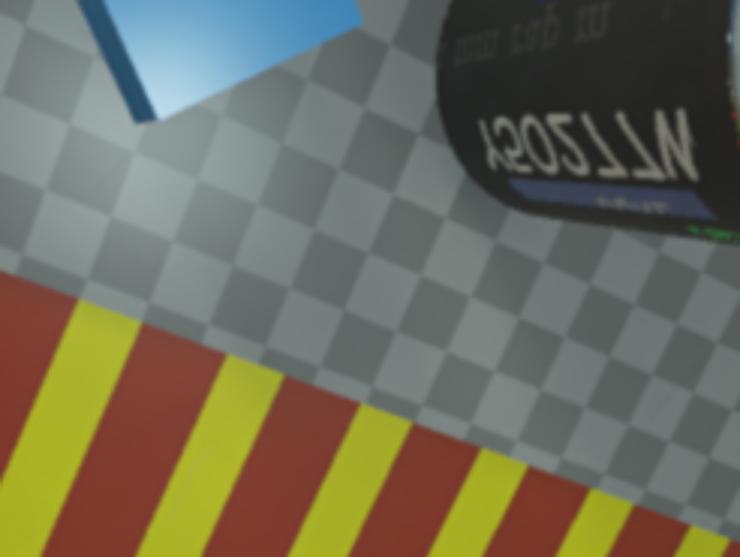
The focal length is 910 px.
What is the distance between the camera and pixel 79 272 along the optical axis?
0.213 meters

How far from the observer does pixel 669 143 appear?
0.158m

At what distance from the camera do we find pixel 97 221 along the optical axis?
0.213m

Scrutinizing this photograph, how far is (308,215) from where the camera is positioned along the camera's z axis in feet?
0.757

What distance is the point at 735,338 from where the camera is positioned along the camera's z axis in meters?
0.281

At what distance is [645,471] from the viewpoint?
10.94 inches
